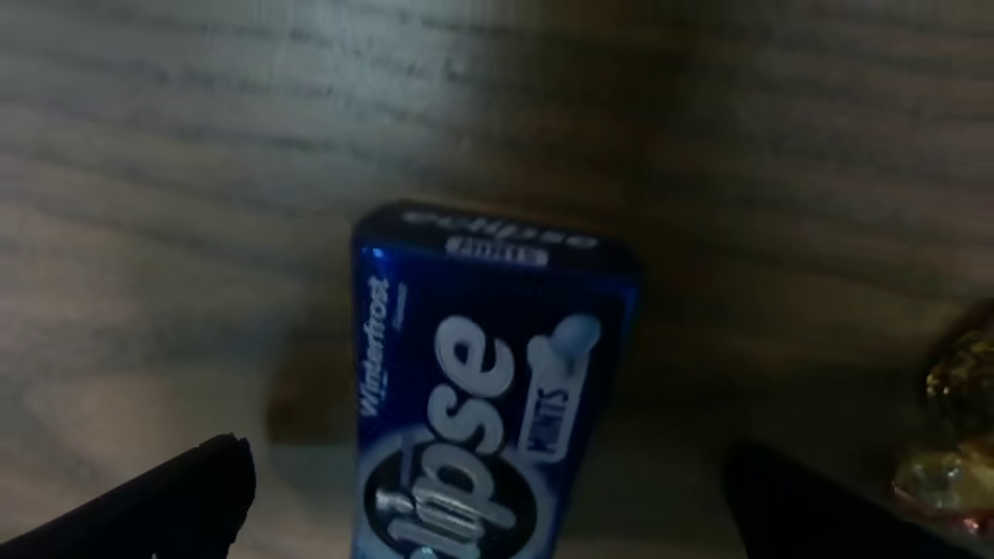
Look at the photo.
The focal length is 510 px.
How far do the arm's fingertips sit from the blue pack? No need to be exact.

3 centimeters

